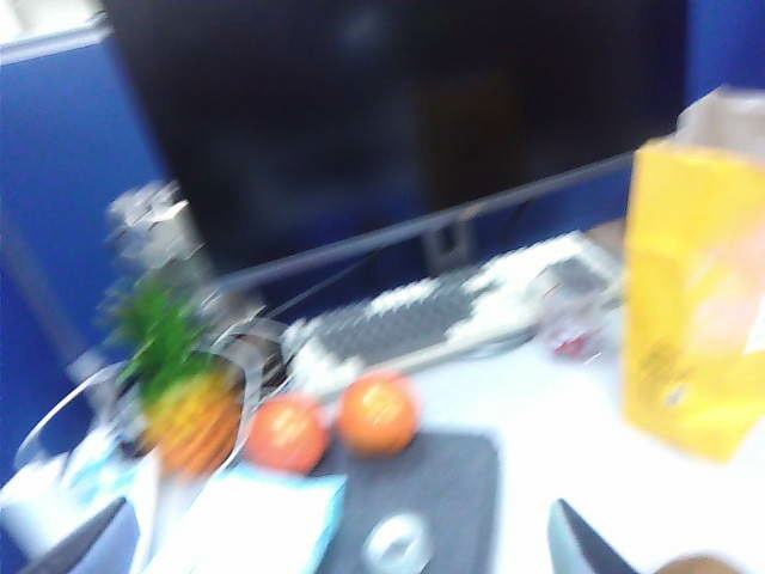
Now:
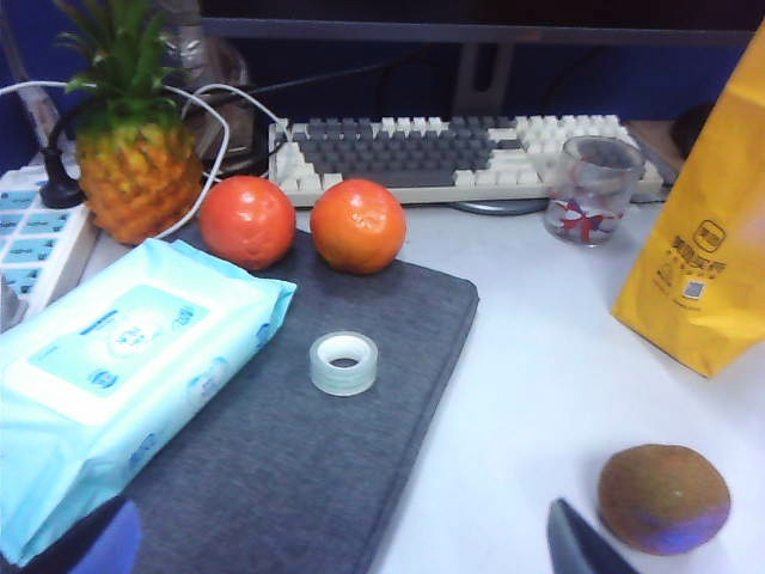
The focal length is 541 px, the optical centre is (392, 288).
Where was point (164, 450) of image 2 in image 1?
out of view
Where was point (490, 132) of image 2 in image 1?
[465, 286]
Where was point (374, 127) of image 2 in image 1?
[371, 307]
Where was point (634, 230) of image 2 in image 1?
[617, 335]
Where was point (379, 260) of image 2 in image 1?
[402, 440]
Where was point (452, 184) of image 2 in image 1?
[447, 341]
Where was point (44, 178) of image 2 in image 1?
[112, 439]
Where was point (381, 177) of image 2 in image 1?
[388, 352]
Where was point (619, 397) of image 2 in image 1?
[645, 510]
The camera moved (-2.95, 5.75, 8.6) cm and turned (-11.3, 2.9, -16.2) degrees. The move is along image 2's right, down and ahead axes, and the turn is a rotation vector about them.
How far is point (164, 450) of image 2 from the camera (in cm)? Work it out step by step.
In image 1: out of view, so can't triangulate
Estimated depth ≈ 31.6 cm
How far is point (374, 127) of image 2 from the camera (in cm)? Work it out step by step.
In image 1: (371, 307)
Lens distortion: small
Without the rotation = (371, 307) rotated by (11.3, -2.9, 16.2) degrees = (354, 190)
Parallax in y = 190 − 127 = 63 px
Pixels from centre = 190 − 288 = -98 px
Depth = (focal length × move down − pixels from centre × move ahead) ÷ parallax = (541 × 5.75 − (-98) × 8.6) ÷ 63 = (3110.75 − (-842.8)) ÷ 63 = 3953.55 ÷ 63 = 62.8 cm
